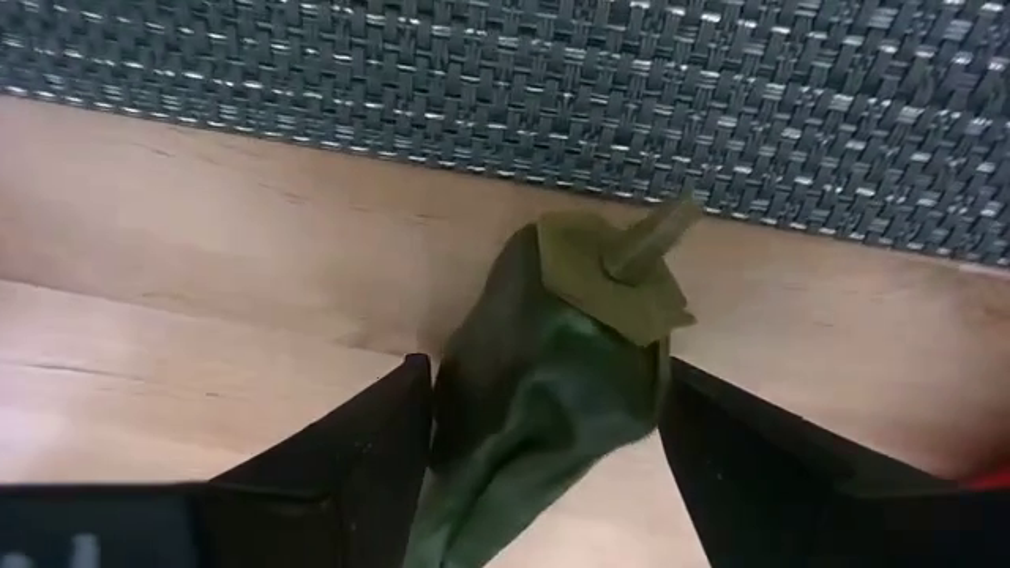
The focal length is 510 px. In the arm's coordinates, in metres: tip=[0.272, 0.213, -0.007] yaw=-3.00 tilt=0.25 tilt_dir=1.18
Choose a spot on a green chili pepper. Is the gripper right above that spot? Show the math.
Green chili pepper: pixel (553, 379)
Where the gripper would land: (551, 374)
Gap right in the image ~ 0.001 m
Gap up in the image ~ 0.018 m
Image right, in the arm's axes = (cos(yaw), sin(yaw)) = (cos(-3.00), sin(-3.00)) = (-0.990, -0.141)
Image up, in the arm's axes = (-sin(yaw), cos(yaw)) = (0.141, -0.990)
Move = gap right * image right + gap up * image up = 0.001 * (-0.990, -0.141) + 0.018 * (0.141, -0.990) = (0.002, -0.018) m
New position = tip + move = (0.272, 0.213) + (0.002, -0.018) = (0.274, 0.195) m
Distance to move = sqrt(0.002**2 + (-0.018)**2) = 0.018 m
Lined up (within 0.02 m)? 0.018 < 0.02, so yes
